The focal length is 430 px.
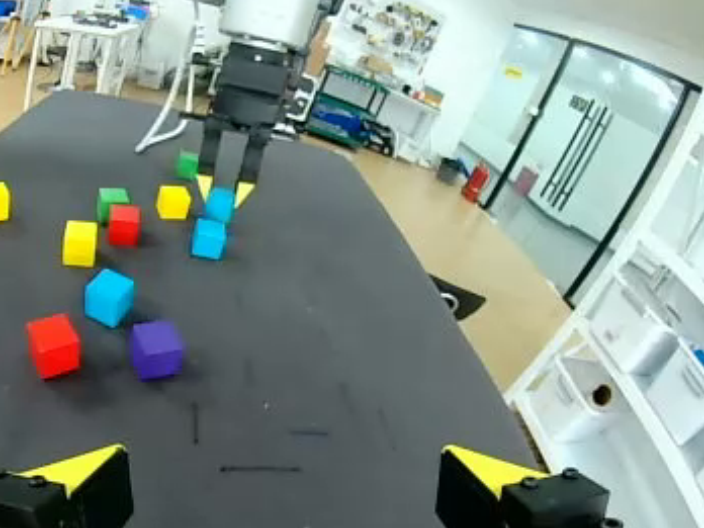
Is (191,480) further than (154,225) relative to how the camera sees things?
No

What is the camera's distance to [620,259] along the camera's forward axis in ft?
4.304

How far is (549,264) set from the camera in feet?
12.180

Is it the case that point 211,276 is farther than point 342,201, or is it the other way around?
point 342,201

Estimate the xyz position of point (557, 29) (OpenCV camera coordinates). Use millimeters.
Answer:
(2339, -2630, 3849)

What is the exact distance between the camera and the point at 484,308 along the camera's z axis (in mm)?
2518

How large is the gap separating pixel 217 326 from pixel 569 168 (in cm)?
410.3

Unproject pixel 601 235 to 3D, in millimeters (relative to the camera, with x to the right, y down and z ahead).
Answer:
(2162, -286, 3244)

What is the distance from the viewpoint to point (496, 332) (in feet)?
7.637

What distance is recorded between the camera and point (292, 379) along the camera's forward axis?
339 millimetres

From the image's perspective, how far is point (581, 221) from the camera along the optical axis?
346.0 centimetres

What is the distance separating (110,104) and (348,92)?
3.740m

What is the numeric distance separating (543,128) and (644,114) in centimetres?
121.8

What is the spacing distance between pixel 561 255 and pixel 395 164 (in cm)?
192.6

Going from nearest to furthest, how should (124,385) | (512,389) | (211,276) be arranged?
(124,385), (211,276), (512,389)

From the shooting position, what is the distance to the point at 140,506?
0.196 metres

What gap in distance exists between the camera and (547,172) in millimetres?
3914

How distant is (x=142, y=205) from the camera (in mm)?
463

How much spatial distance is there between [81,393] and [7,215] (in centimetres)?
24.2

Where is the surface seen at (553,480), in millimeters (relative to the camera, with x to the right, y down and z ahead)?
(45, 45, 76)

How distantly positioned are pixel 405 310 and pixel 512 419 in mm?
179

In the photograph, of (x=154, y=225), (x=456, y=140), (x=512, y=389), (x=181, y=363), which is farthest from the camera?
(x=456, y=140)

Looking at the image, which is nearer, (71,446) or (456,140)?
(71,446)
